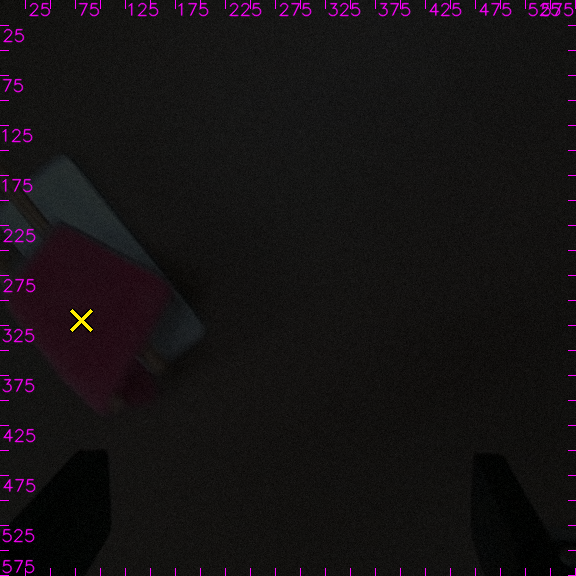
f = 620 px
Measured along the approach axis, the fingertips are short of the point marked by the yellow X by 36.5 cm.
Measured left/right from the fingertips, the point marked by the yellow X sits 20.9 cm to the left.
